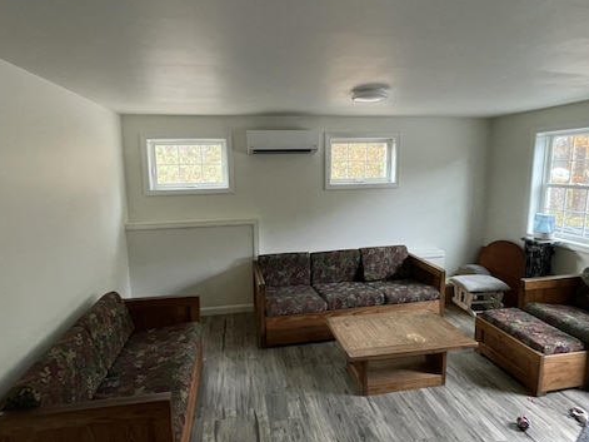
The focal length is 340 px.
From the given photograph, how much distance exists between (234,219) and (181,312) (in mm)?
1336

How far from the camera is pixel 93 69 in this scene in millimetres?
1904

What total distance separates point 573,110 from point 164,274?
15.0 ft

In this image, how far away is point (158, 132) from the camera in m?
3.76

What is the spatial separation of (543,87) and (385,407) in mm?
2671

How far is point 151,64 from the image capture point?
183cm

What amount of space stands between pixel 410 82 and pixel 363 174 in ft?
6.69

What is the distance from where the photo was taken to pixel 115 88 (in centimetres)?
240

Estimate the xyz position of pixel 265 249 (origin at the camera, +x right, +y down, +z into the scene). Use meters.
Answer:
(-0.36, 0.34, 4.22)

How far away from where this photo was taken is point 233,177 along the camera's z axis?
13.0ft

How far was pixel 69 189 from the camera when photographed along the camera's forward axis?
236cm

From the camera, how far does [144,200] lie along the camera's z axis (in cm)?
385

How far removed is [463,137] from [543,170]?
0.97 metres

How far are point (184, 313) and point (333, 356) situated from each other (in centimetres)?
139

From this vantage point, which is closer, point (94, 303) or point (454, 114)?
point (94, 303)

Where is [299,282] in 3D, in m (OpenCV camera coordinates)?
(0.05, 0.68, 3.92)

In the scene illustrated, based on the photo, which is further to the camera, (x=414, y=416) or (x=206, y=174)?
(x=206, y=174)

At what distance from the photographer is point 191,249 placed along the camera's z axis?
3910mm

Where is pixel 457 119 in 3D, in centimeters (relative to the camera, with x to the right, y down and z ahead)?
(207, -130, 438)

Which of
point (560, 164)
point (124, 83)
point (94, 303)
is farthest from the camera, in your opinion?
point (560, 164)

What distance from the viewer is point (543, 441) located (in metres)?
2.22

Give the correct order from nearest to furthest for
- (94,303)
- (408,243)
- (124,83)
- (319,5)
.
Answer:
(319,5) → (124,83) → (94,303) → (408,243)
